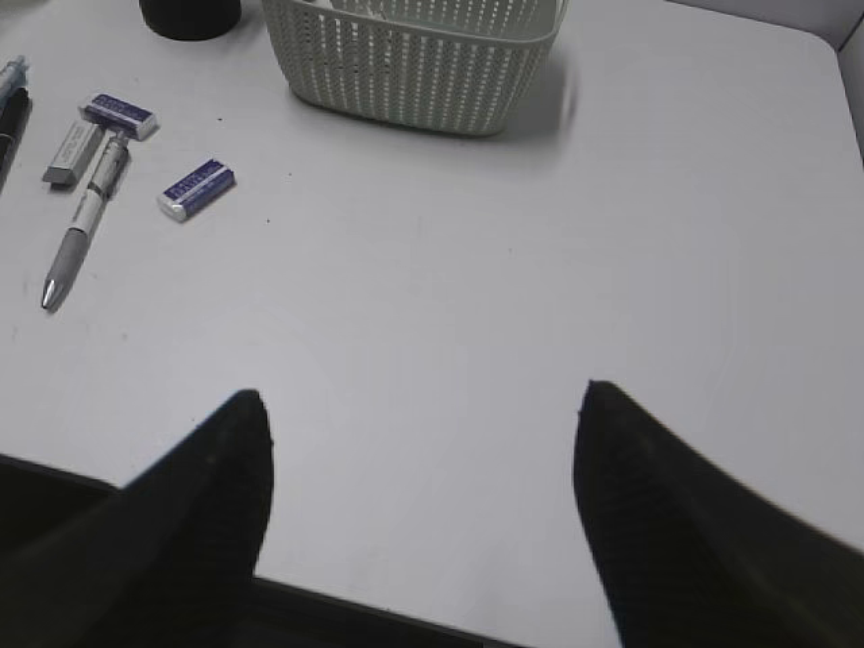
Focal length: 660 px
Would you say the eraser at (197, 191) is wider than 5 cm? No
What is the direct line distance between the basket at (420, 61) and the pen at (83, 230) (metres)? 0.236 m
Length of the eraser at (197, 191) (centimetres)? 5.0 cm
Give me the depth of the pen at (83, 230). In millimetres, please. 405 mm
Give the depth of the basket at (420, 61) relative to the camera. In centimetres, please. 43.7 cm
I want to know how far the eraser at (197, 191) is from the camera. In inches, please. 16.8 in
